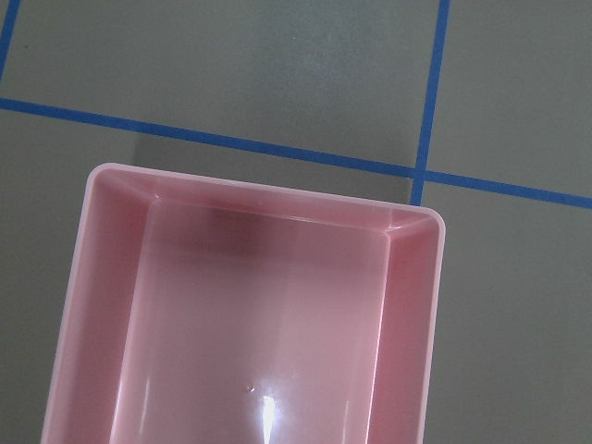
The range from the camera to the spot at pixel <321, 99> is 408 mm.
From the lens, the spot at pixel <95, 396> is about 339 mm away.
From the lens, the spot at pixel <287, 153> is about 403 mm away.
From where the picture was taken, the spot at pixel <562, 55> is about 420 mm away.
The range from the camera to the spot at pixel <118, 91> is 402 mm.
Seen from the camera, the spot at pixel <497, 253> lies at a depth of 402 mm.
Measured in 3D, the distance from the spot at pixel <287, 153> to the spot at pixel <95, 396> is 261 mm.
